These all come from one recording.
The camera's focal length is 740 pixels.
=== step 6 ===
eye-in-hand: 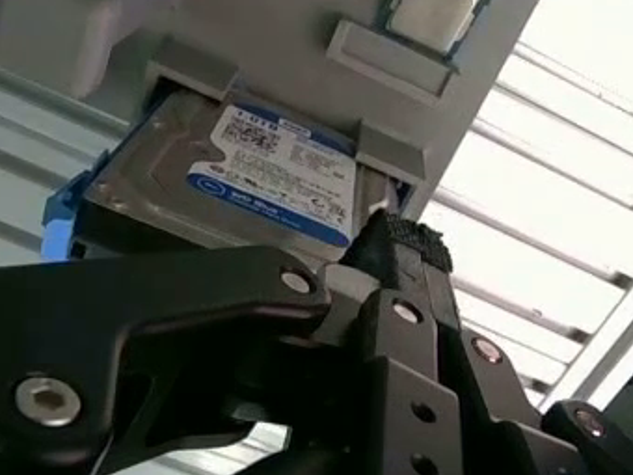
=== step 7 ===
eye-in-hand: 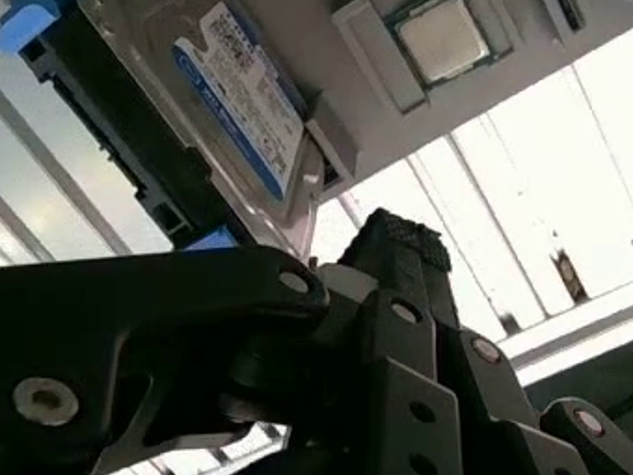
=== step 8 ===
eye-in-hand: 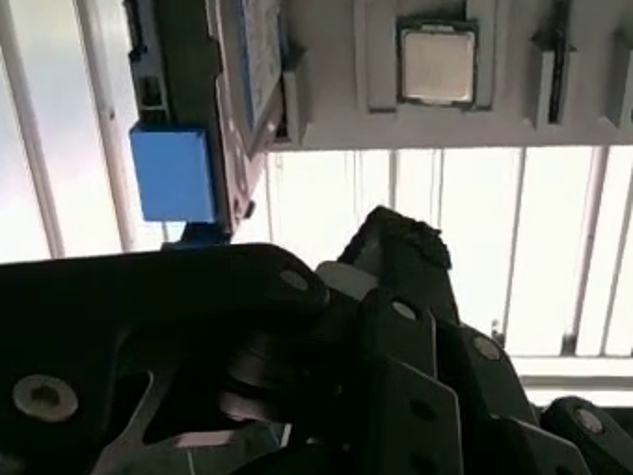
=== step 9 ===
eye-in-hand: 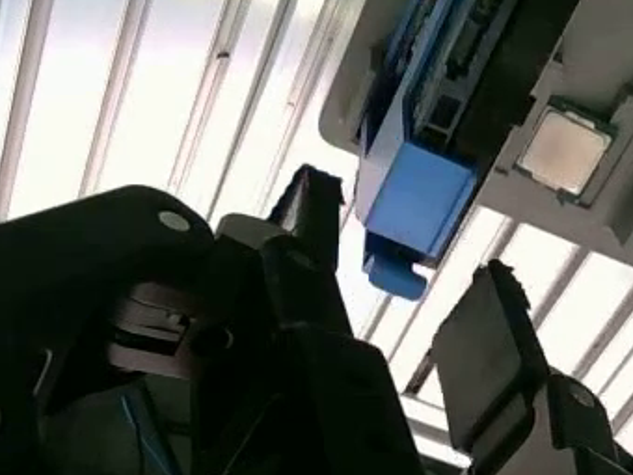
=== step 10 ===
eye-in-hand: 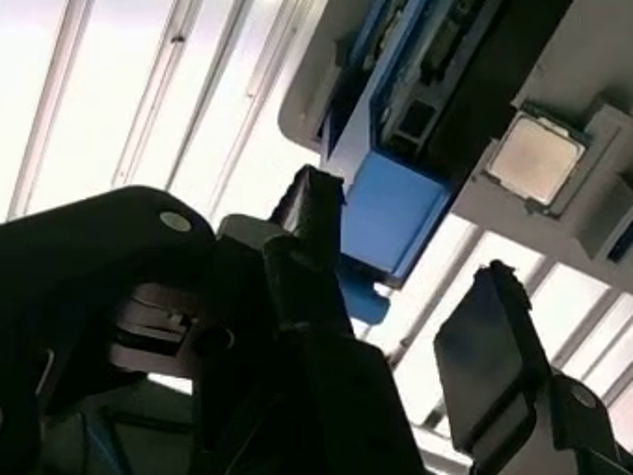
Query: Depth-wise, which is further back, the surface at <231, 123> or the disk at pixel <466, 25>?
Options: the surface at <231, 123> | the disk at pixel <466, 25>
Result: the surface at <231, 123>
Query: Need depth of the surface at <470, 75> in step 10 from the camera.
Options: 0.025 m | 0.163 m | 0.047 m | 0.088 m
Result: 0.163 m
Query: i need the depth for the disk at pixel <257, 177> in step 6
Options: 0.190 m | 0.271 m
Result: 0.271 m
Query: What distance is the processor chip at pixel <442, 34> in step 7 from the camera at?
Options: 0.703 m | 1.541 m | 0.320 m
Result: 0.320 m
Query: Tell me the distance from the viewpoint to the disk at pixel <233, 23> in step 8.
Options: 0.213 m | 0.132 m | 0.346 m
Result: 0.213 m
